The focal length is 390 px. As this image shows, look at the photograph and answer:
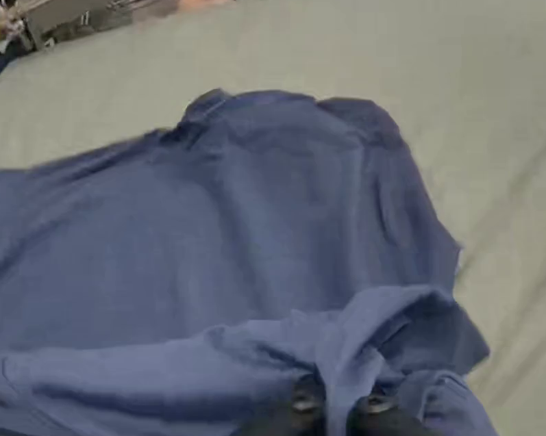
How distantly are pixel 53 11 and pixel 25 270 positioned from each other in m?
1.008

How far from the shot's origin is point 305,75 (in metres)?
0.488

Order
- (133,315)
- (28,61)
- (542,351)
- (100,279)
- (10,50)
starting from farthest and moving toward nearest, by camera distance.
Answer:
(10,50)
(28,61)
(100,279)
(133,315)
(542,351)

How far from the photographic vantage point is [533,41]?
1.484ft

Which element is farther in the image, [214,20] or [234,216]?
[214,20]

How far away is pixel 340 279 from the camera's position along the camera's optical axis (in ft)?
0.865

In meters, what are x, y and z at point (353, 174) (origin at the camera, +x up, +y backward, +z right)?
(0.035, -0.312, 0.066)

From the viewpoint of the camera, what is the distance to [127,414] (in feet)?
0.572

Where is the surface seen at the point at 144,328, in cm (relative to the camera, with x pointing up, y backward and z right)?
(-8.4, -28.4, -10.0)

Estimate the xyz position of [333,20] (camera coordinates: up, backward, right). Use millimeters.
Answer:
(346, -618, 98)

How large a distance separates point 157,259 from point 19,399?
16.7cm

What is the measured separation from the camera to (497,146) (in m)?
0.320

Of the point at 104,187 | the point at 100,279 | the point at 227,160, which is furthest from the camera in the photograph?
the point at 104,187

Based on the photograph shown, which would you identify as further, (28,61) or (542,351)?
(28,61)

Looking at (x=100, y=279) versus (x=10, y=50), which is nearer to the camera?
(x=100, y=279)

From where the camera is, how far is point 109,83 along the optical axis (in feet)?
2.104

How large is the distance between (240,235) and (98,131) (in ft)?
1.074

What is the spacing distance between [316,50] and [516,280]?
1.431ft

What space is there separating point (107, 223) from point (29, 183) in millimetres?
193

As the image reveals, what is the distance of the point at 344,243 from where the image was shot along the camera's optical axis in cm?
27.8

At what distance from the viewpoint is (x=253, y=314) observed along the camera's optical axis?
26.8 centimetres

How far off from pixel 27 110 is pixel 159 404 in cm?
73.0

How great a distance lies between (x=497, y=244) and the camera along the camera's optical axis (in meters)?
0.253
